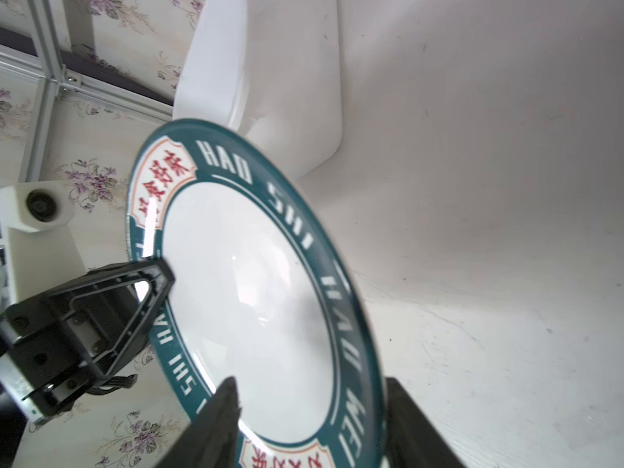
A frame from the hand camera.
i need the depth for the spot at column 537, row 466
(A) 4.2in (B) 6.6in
B
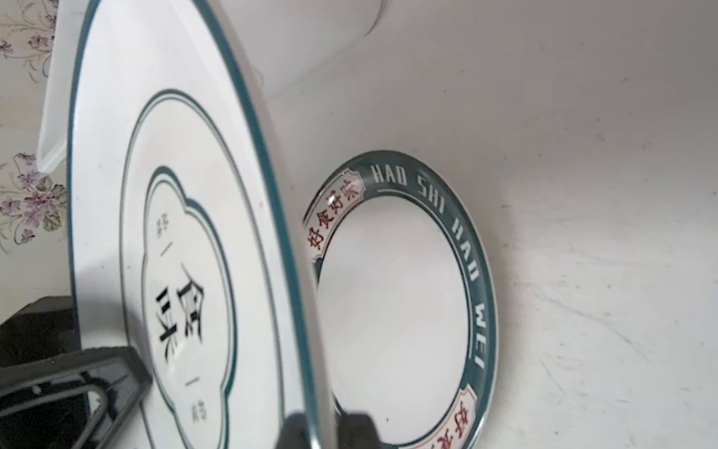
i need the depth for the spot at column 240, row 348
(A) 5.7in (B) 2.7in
A
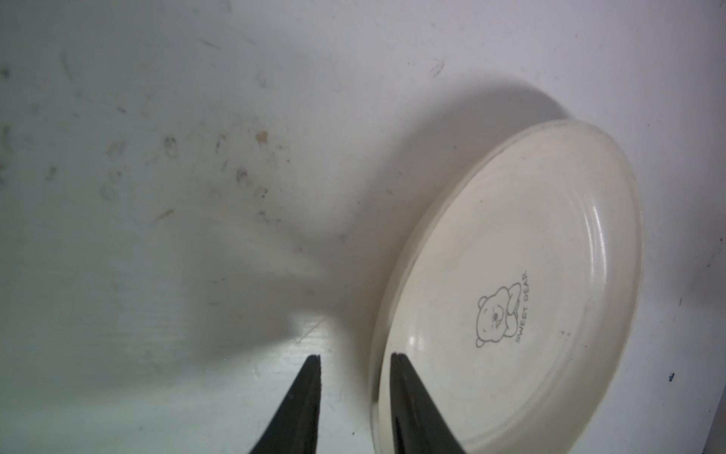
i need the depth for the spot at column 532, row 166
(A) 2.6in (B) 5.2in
B
